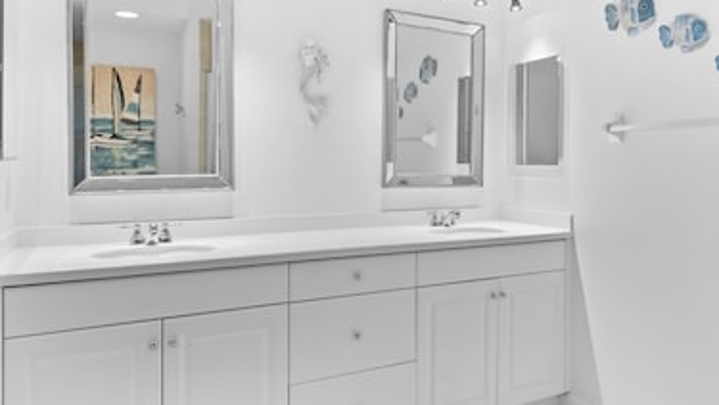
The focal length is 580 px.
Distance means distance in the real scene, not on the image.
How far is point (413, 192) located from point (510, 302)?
2.83 ft

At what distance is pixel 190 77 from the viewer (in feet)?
8.79

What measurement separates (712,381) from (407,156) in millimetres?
1804

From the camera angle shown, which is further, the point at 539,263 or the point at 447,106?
the point at 447,106

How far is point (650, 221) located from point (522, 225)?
2.69ft

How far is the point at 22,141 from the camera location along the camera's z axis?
8.05ft

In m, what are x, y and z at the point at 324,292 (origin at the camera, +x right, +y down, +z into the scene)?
(-0.12, 0.35, 2.31)

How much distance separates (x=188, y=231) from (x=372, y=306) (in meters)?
0.92

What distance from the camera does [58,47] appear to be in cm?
248

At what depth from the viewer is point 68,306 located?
6.37 feet

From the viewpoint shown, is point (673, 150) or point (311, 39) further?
point (311, 39)

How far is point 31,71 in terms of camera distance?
96.7 inches

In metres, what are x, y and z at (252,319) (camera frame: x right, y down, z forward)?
(-0.38, 0.42, 2.19)

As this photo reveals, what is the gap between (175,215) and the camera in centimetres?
272

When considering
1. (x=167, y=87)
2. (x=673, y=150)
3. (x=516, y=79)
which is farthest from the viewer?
(x=516, y=79)

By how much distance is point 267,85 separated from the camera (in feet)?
9.24

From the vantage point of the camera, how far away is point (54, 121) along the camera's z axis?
250 centimetres

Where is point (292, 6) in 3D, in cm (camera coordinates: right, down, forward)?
(-32, -96, 285)

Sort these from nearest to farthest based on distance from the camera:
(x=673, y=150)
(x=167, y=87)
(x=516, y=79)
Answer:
(x=673, y=150) → (x=167, y=87) → (x=516, y=79)

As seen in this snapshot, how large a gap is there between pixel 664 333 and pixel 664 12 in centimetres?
137

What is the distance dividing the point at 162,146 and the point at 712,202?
7.63 feet

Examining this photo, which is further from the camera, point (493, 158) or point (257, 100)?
point (493, 158)

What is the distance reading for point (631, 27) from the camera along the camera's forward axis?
2.41 m
